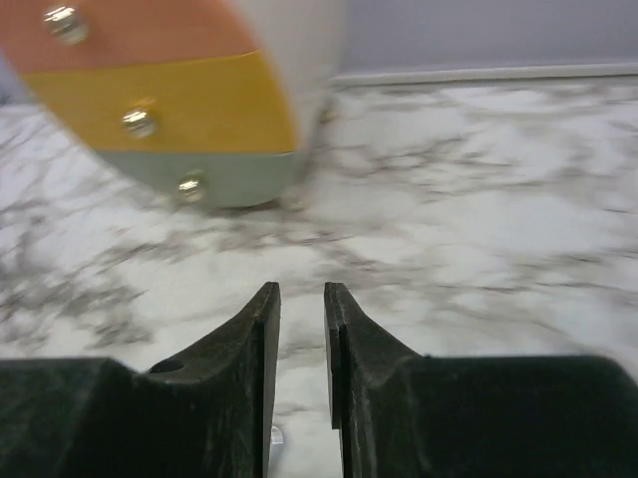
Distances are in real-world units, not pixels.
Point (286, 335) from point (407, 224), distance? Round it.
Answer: Around 14 cm.
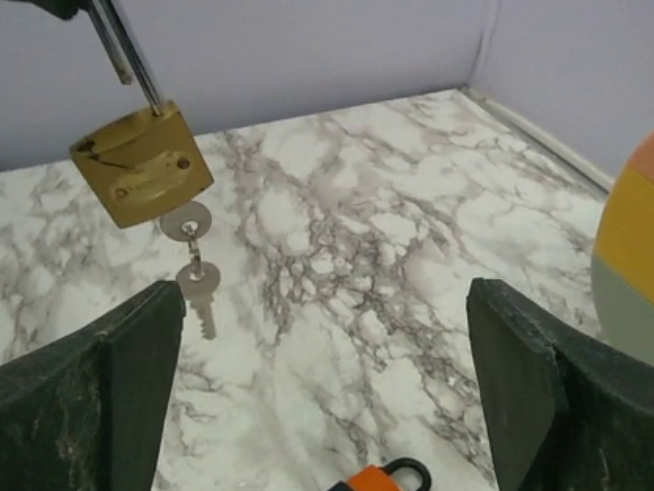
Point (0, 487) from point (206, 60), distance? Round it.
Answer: Around 76 cm.
